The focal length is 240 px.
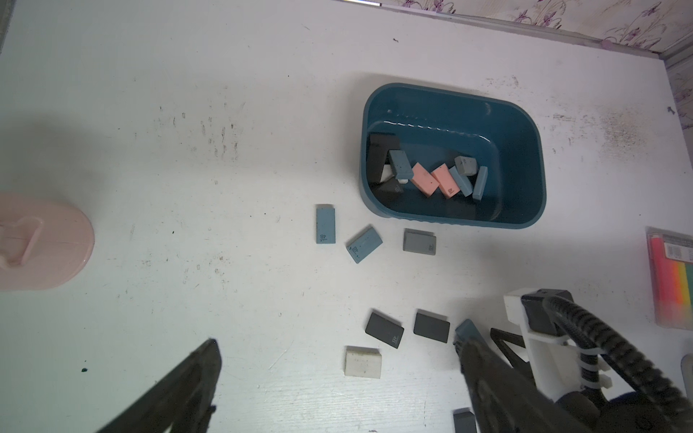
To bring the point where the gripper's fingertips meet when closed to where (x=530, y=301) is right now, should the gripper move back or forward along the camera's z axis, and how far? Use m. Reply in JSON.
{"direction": "forward", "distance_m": 0.124}

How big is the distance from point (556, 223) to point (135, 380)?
600mm

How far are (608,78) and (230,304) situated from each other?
0.748 m

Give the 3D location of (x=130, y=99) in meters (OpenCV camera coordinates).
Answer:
(-0.282, -0.142, 0.323)

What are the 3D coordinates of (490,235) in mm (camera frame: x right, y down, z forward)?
(221, 30, 363)

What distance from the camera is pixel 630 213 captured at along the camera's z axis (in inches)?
16.12

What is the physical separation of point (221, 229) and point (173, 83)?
20.4 centimetres

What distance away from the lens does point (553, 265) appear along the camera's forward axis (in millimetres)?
370

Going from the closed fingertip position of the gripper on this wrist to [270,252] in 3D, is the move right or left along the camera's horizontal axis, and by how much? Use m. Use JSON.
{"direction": "left", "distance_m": 0.093}

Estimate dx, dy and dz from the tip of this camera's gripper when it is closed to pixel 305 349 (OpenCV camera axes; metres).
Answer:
(-0.046, 0.105, 0.203)

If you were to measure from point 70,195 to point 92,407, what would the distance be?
8.86 inches

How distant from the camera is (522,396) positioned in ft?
0.216

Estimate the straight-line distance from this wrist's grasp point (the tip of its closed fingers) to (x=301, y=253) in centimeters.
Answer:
23.0

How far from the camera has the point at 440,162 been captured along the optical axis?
0.370 m

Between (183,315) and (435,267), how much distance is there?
32.4cm

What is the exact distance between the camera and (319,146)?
349mm

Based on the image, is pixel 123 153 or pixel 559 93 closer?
pixel 123 153

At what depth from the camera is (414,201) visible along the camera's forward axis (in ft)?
1.149

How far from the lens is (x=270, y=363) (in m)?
0.290

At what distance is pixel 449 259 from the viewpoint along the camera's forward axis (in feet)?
1.138

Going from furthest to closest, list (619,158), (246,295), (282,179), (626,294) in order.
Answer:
(619,158) > (626,294) > (282,179) > (246,295)

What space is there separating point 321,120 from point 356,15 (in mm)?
194

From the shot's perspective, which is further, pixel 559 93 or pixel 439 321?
pixel 559 93

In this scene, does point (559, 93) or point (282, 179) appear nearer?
point (282, 179)

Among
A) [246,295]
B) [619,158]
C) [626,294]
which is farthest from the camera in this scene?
[619,158]

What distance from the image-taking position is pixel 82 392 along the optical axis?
259mm

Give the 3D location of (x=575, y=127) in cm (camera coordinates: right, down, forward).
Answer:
(41.1, -14.2, 42.7)
